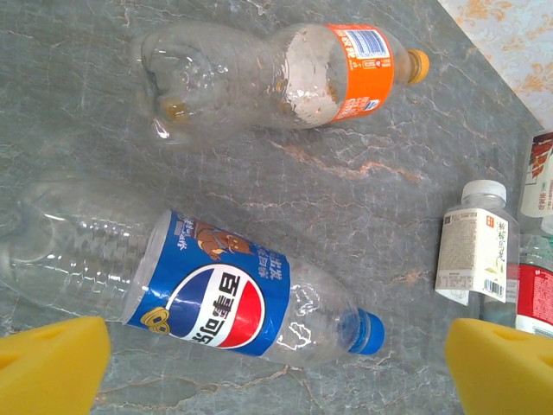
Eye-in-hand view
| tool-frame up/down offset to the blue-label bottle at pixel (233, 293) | Down 4.4cm. |
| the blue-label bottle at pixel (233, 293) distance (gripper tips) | 8.5cm. |
